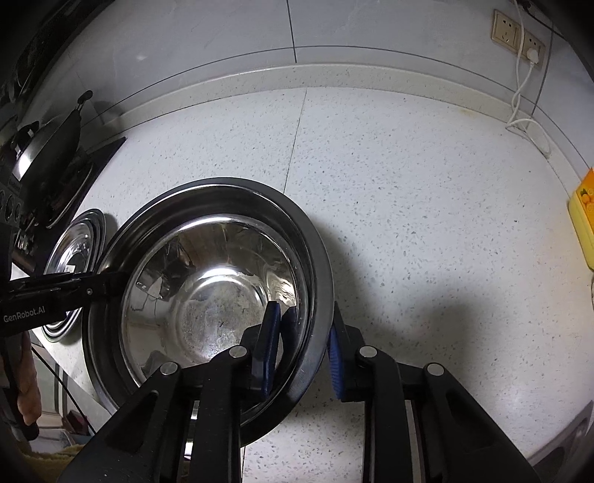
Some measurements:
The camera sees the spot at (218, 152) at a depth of 0.28 m.
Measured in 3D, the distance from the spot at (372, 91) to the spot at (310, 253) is 0.41 m.
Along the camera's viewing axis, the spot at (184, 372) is 0.07 m out.
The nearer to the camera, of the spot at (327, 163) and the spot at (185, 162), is the spot at (327, 163).
